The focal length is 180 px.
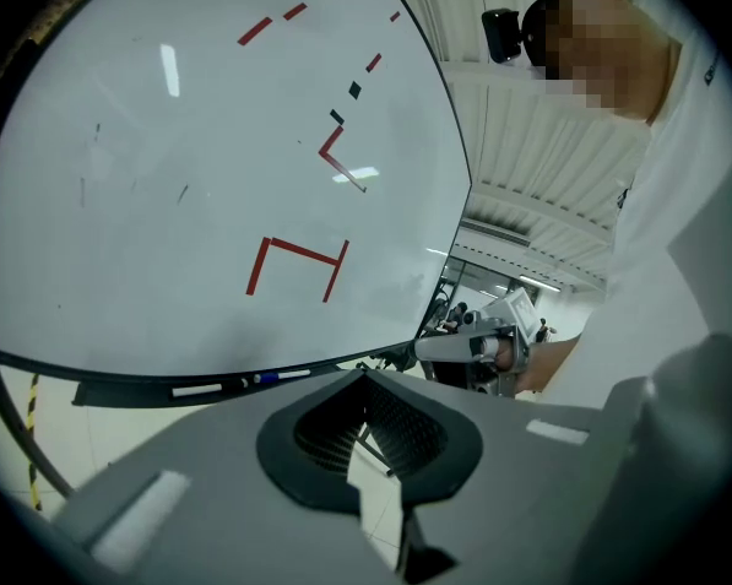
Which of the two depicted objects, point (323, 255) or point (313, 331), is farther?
point (313, 331)

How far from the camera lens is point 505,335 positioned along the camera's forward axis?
0.642ft

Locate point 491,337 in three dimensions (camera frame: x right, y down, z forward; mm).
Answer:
(146, 54, 191)

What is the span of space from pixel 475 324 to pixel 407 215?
1.077ft

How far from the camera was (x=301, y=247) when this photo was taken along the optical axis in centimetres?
26.3

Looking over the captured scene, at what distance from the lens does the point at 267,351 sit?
0.921 feet

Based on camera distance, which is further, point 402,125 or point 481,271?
point 481,271

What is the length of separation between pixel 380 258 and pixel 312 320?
0.213 metres

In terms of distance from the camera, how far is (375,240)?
393 mm

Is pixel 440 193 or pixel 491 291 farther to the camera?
pixel 491 291

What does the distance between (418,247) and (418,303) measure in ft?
0.907

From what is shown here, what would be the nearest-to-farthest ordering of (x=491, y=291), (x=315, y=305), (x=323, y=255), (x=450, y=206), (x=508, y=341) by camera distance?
(x=508, y=341), (x=323, y=255), (x=315, y=305), (x=450, y=206), (x=491, y=291)

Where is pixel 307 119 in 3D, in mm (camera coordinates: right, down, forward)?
(-79, -231, 183)

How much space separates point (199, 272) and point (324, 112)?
0.271 m

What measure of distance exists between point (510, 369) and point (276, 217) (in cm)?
35.3

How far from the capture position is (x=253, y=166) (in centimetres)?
16.8

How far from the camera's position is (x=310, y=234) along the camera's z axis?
267 mm

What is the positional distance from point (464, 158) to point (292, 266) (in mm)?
852

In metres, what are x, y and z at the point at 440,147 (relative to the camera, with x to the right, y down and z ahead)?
(0.236, -0.451, 0.461)

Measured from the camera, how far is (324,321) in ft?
1.190

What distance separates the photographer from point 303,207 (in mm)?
240

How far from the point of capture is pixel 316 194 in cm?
24.7

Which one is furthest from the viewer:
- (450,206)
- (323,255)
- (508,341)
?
(450,206)
